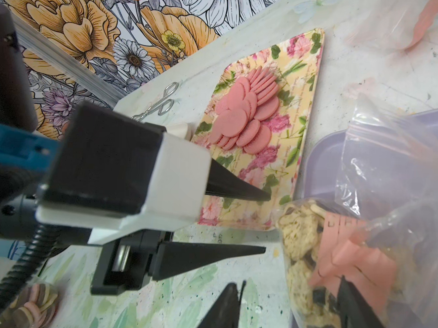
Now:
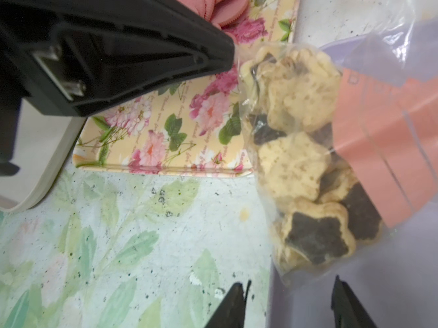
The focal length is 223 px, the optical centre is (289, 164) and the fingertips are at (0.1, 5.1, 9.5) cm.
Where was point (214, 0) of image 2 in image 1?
[256, 104]
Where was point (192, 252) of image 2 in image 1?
[240, 280]
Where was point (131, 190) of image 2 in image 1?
[199, 234]
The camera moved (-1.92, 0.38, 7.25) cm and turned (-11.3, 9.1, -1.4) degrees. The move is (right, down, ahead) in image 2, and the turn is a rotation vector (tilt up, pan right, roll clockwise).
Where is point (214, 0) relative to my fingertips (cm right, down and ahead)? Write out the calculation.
Match in image 1: (256, 104)
Lens distortion: small, but non-square pixels can throw off triangulation
Depth ~ 21.6 cm
Right of the camera ~ -7.3 cm
Down from the camera ~ -14.9 cm
Offset = (right, down, depth) - fingertips = (-7.3, -14.9, 21.6) - (0.1, 5.1, 9.5) = (-7.4, -20.0, 12.1) cm
Would closing now pinch that exact spot? no
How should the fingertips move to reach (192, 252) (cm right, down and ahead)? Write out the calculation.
Match in image 1: (240, 280)
Lens distortion: small, but non-square pixels can throw off triangulation
Depth ~ 15.3 cm
Right of the camera ~ -6.6 cm
Down from the camera ~ 5.7 cm
Offset = (right, down, depth) - fingertips = (-6.6, 5.7, 15.3) - (0.1, 5.1, 9.5) = (-6.7, 0.6, 5.8) cm
Would closing now pinch that exact spot? no
